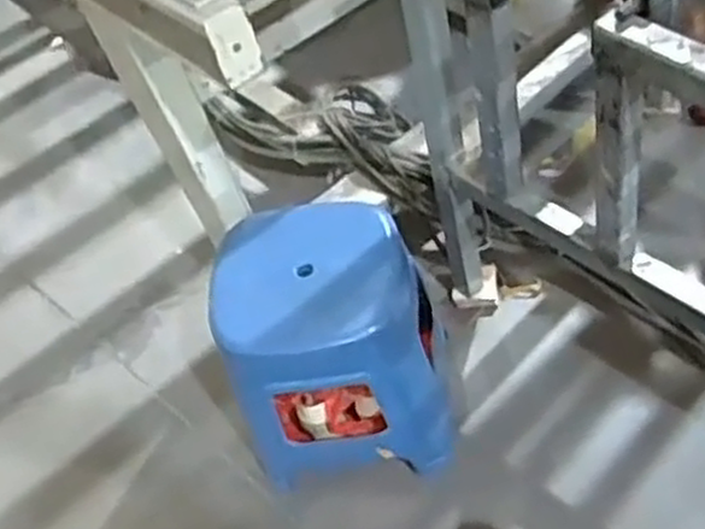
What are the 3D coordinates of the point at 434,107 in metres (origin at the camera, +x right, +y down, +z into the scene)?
(0.117, -0.207, 1.160)

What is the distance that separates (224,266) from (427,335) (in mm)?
312

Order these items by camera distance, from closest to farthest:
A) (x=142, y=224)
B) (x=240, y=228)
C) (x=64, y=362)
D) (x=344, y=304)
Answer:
(x=344, y=304) → (x=240, y=228) → (x=64, y=362) → (x=142, y=224)

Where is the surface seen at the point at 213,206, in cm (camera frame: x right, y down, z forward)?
(-18.9, -7.8, 132.6)

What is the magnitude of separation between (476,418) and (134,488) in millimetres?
560

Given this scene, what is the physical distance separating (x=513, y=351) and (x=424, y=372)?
0.842 ft

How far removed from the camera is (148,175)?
1.864 metres

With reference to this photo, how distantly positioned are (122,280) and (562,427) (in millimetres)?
905

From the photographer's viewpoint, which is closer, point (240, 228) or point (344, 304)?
point (344, 304)

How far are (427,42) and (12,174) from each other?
1.138 m

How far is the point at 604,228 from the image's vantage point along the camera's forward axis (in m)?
1.018

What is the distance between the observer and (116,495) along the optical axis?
1417mm

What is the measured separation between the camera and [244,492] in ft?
4.464

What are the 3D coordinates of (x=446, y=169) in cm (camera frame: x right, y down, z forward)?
(14.2, -13.5, 123.5)

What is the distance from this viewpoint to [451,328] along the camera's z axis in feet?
4.785

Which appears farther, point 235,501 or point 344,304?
point 235,501

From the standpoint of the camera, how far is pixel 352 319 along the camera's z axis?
43.79 inches

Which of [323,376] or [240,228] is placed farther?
[240,228]

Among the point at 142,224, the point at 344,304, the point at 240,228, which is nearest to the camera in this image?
the point at 344,304

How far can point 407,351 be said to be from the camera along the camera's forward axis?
1138mm

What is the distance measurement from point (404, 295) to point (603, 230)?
0.949 feet

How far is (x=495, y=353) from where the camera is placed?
4.505ft

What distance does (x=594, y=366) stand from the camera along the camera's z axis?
52.39 inches
